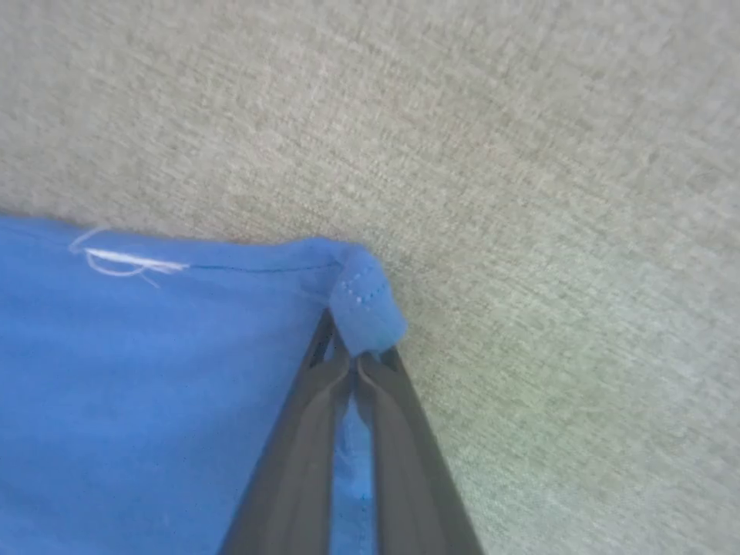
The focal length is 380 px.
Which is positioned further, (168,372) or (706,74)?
(168,372)

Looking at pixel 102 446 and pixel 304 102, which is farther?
pixel 102 446

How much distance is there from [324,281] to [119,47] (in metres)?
0.077

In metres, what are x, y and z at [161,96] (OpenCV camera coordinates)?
(-0.050, -0.044, 0.086)

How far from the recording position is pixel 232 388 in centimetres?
10.0

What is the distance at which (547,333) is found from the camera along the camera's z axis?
0.092 metres

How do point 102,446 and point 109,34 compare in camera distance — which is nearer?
point 109,34

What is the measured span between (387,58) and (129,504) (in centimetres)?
14.4

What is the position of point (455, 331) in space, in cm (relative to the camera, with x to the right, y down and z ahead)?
(2.1, 1.3, 9.4)

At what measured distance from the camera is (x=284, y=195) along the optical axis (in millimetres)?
89

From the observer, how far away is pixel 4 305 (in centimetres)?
10.0

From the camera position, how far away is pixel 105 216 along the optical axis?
9.5 centimetres

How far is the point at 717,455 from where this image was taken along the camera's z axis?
95 mm

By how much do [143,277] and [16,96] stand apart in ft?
0.196

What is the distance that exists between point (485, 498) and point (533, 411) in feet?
0.095

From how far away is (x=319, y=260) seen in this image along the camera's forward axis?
0.092 m

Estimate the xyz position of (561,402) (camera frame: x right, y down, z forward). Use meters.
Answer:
(0.046, 0.030, 0.096)

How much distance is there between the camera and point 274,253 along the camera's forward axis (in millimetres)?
93

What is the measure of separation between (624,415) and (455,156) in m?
0.074

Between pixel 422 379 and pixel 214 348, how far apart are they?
55 millimetres

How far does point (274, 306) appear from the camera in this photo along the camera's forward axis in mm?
95
